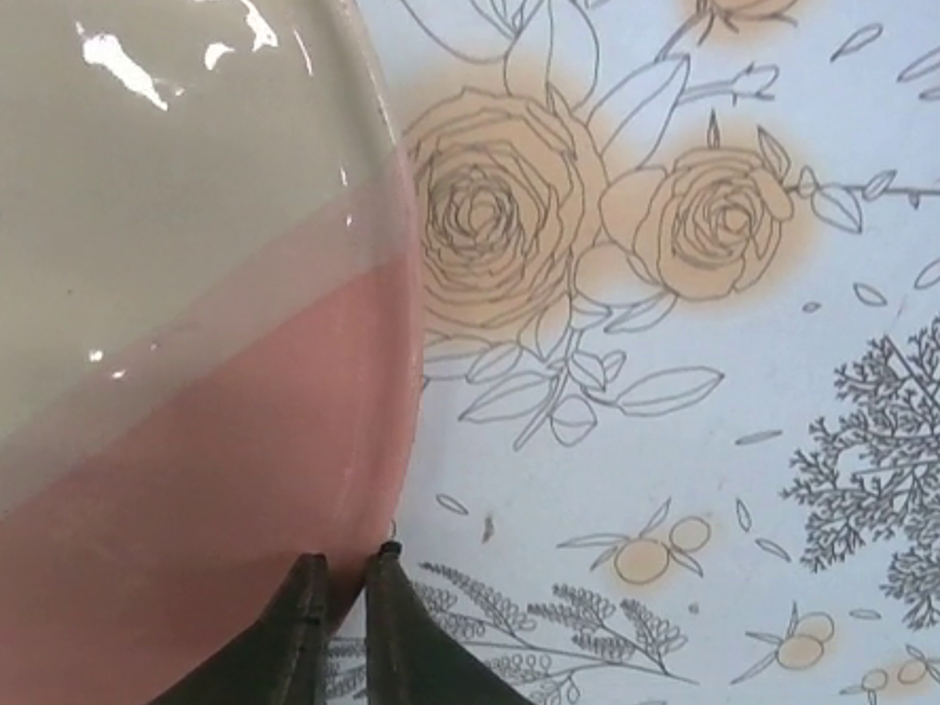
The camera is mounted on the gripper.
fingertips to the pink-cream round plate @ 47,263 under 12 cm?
yes
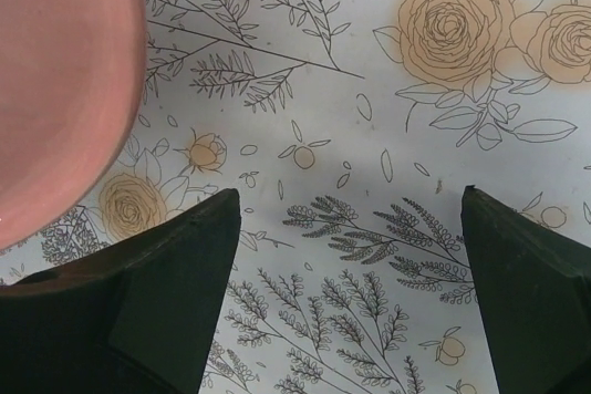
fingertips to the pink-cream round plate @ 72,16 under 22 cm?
yes
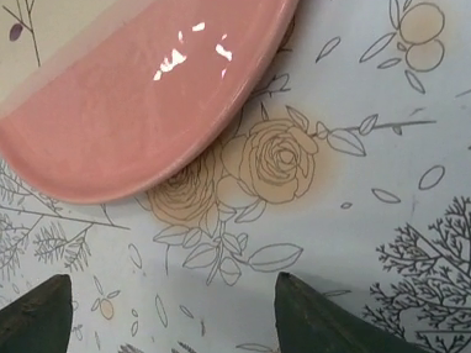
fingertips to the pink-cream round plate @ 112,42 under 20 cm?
yes
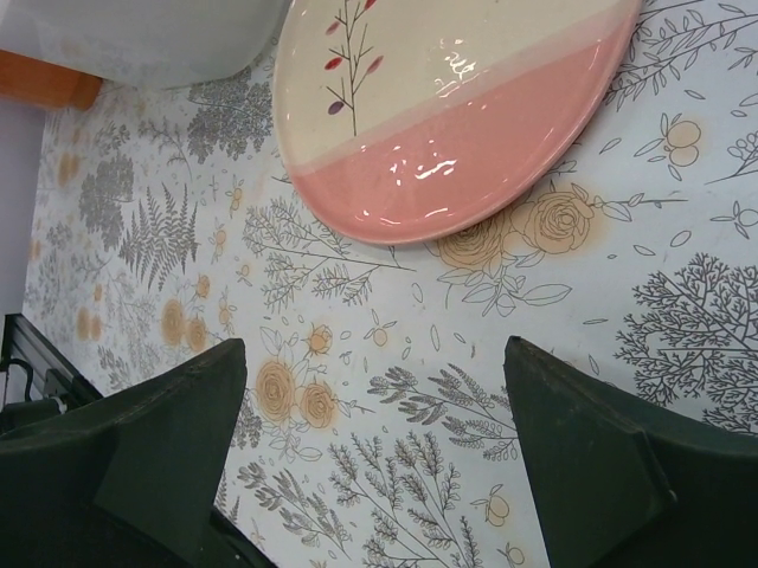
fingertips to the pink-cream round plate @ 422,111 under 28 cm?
yes
